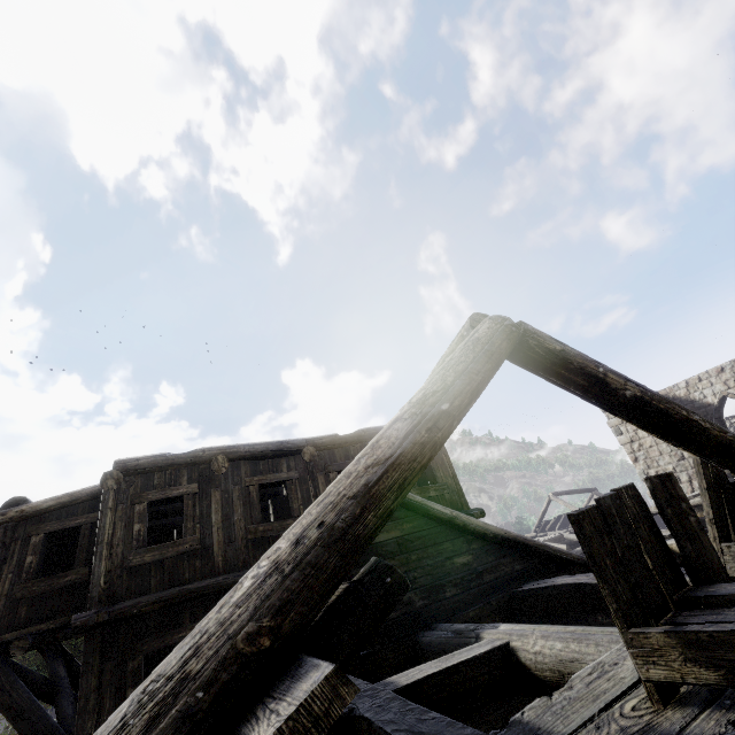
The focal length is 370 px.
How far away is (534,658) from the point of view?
3693 millimetres

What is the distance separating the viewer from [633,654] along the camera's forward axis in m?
1.86

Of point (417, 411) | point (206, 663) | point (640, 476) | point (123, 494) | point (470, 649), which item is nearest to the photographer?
point (206, 663)

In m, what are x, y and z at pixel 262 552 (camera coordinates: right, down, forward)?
(-2.39, 4.22, 8.36)

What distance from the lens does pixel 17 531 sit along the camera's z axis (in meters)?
8.62

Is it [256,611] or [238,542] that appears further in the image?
[238,542]

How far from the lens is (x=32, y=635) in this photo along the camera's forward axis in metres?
7.76

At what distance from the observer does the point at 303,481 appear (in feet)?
31.5

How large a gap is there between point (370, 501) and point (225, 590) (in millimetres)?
7304

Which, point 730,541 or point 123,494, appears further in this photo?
point 123,494

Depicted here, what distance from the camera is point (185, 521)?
806 centimetres

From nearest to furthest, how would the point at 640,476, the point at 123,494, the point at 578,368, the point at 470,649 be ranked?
the point at 578,368
the point at 470,649
the point at 123,494
the point at 640,476

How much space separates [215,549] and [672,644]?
27.4ft

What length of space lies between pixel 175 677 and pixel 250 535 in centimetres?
754

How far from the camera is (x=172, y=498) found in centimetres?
835

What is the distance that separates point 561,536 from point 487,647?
27244mm

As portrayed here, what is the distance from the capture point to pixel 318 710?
4.22 ft

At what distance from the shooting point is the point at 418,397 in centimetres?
292

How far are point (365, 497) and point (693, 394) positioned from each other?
24155 millimetres

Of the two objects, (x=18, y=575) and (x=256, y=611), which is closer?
(x=256, y=611)

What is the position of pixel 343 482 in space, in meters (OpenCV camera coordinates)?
(-0.15, 0.72, 2.30)

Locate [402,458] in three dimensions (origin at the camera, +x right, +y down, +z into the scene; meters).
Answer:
(0.23, 0.61, 2.44)

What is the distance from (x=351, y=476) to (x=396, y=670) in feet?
17.2
